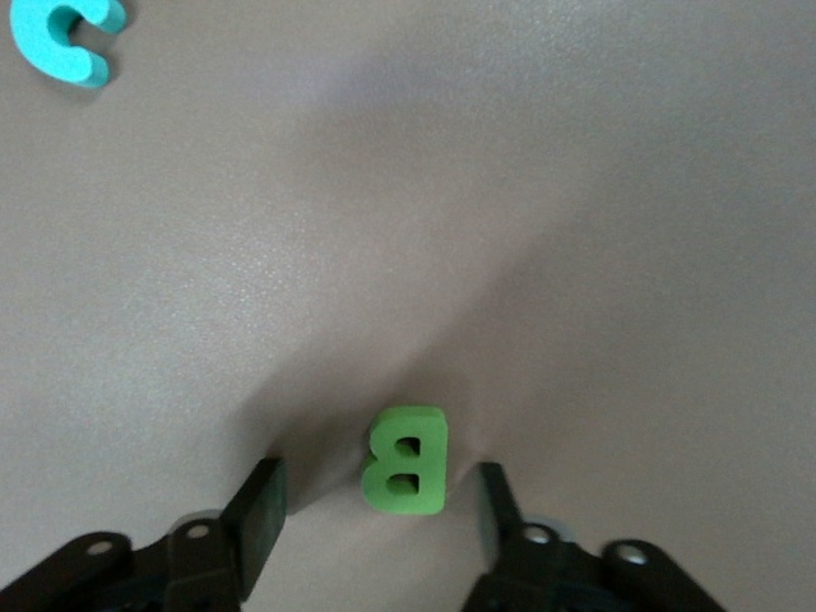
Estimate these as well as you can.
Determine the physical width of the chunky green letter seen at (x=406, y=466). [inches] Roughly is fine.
1
